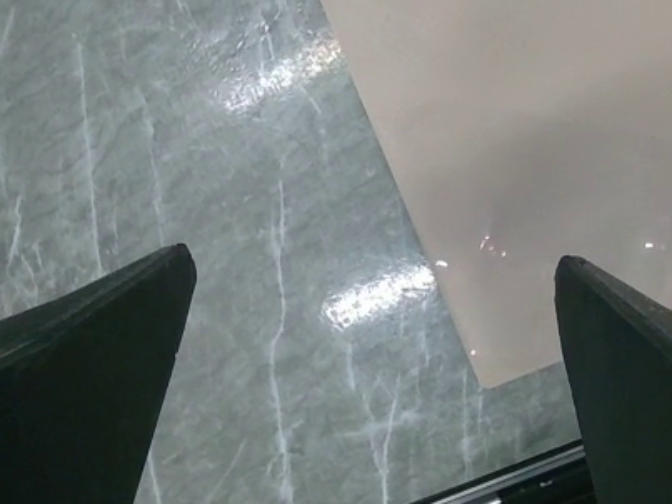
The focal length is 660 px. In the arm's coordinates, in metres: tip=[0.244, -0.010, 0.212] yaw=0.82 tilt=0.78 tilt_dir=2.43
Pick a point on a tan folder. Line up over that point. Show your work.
Tan folder: pixel (599, 37)
Going straight down, the gripper lands at: (404, 183)
Error right in the picture ~ 0.100 m
Error up in the picture ~ 0.077 m
Picture right, in the arm's axes = (cos(yaw), sin(yaw)) = (cos(0.82), sin(0.82)) = (0.682, 0.731)
Picture up, in the arm's axes = (-sin(yaw), cos(yaw)) = (-0.731, 0.682)
Move = error right * picture right + error up * picture up = 0.100 * (0.682, 0.731) + 0.077 * (-0.731, 0.682) = (0.012, 0.126) m
New position = tip + move = (0.244, -0.010) + (0.012, 0.126) = (0.256, 0.116) m
Length of the move = sqrt(0.012**2 + 0.126**2) = 0.127 m
Lined up before moving (within 0.02 m)? 0.127 >= 0.02, so no
